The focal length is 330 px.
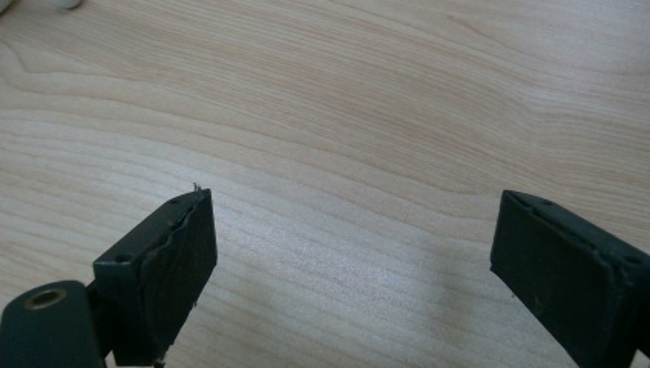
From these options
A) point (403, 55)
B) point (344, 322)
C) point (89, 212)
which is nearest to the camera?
point (344, 322)

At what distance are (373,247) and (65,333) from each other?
9.2 cm

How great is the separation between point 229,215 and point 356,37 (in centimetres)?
10.9

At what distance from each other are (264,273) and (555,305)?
0.284 feet

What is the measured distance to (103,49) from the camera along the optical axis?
17.2 centimetres

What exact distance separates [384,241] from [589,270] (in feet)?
0.220

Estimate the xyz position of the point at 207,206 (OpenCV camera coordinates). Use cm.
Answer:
(-3.1, 0.6, 8.8)

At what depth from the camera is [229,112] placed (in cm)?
15.1

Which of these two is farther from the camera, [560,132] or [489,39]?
[489,39]

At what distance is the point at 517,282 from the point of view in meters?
0.083

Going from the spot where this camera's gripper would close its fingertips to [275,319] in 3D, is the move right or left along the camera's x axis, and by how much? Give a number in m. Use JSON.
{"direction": "left", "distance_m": 0.026}

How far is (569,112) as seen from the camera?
0.145 metres

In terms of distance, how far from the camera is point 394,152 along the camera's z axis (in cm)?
13.9

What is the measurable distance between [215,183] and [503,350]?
11.9cm

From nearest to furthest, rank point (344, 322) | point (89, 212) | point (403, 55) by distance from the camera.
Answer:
point (344, 322) < point (89, 212) < point (403, 55)

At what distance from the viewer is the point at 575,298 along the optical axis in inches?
2.60

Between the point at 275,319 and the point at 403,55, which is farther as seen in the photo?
the point at 403,55

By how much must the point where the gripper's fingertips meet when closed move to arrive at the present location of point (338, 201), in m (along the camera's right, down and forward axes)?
(-0.003, 0.000, 0.018)

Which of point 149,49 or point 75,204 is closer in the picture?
point 75,204

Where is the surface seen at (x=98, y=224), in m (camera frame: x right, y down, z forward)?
(-0.089, 0.016, 0.130)

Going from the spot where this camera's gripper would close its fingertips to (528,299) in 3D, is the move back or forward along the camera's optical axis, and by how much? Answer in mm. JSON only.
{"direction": "back", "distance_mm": 33}

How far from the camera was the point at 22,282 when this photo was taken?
12.2 centimetres

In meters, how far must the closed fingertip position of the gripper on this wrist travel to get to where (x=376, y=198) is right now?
0.022

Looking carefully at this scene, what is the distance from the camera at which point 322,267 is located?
0.120 m

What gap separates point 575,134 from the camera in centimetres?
14.0

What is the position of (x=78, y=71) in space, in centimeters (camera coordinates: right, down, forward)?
(-12.3, -5.6, 16.6)

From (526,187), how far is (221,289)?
4.81 inches
